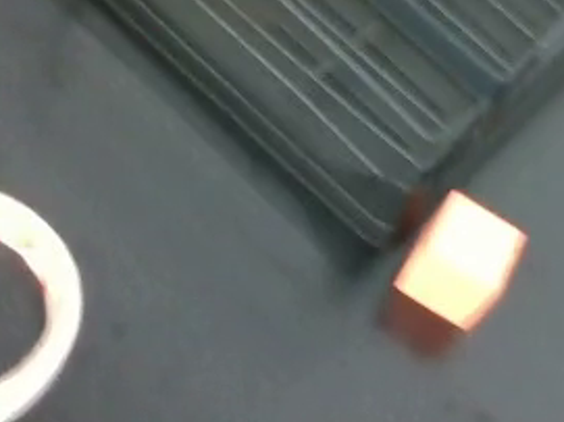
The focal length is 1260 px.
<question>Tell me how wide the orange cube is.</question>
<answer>4cm</answer>
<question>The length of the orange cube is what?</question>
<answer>6cm</answer>
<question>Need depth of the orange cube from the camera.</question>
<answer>53cm</answer>
